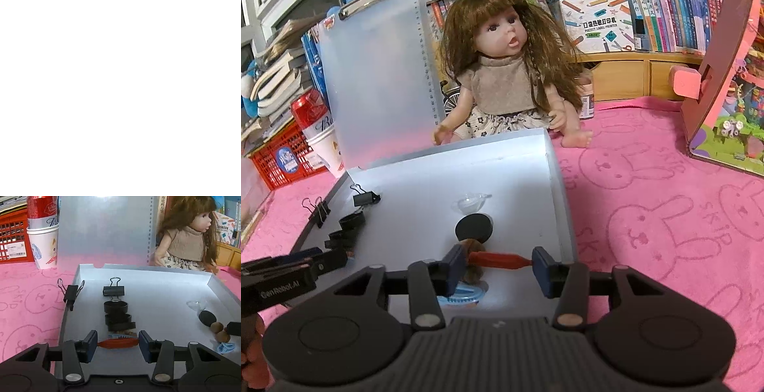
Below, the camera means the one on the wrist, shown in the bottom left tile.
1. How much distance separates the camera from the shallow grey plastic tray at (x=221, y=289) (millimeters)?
Approx. 275 mm
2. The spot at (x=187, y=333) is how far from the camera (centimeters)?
Approx. 19.6 cm
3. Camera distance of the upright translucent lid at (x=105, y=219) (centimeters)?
Approx. 30.2 cm
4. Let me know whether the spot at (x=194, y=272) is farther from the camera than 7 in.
Yes
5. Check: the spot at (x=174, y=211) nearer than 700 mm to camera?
Yes
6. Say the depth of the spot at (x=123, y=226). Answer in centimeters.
Approx. 31.1 cm
